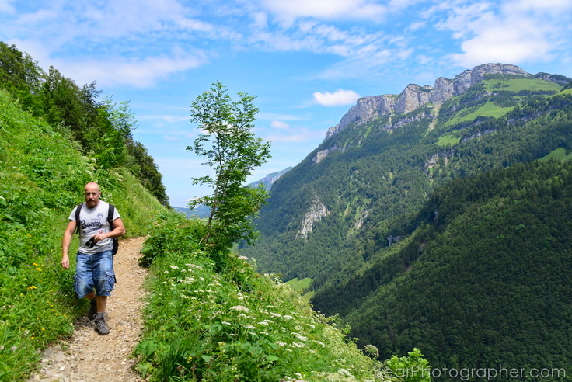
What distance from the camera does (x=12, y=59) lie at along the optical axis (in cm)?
4224

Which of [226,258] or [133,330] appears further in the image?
[226,258]

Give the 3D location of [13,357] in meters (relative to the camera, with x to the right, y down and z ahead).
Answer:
(-3.28, 2.00, 3.71)

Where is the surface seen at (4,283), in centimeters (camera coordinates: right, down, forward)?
(-437, 143, 479)

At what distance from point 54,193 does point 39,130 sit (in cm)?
771

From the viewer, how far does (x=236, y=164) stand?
37.1ft

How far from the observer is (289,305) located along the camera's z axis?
29.8 ft

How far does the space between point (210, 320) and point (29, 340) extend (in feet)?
7.85

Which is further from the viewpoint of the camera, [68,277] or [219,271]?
[219,271]

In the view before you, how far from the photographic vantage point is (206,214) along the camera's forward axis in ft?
46.5

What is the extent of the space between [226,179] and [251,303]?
6100 millimetres

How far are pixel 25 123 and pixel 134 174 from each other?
1431cm

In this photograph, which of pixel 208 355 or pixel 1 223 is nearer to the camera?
pixel 208 355

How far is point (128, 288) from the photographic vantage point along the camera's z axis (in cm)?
809

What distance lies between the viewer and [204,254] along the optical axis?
9787 mm

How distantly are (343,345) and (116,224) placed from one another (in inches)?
303

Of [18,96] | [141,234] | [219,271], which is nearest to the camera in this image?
[219,271]

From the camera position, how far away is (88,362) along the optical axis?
15.4ft

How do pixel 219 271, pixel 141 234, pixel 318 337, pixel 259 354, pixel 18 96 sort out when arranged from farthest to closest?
1. pixel 18 96
2. pixel 141 234
3. pixel 219 271
4. pixel 318 337
5. pixel 259 354

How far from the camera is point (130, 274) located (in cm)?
926

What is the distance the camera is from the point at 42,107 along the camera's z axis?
20817 mm

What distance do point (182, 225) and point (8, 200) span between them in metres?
6.04

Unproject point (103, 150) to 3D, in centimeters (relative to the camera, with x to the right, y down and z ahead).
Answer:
(-1020, -228, 1731)
